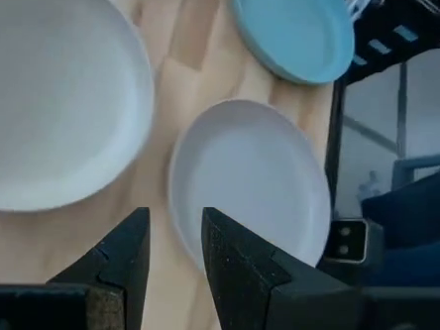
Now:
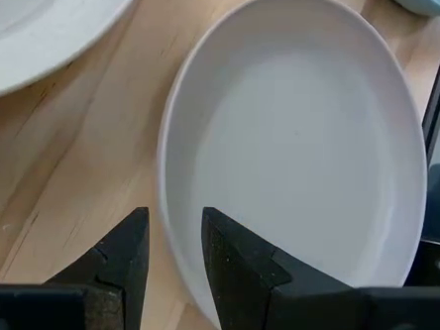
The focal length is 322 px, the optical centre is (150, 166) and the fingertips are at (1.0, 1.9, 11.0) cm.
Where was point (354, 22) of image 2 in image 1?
[268, 111]
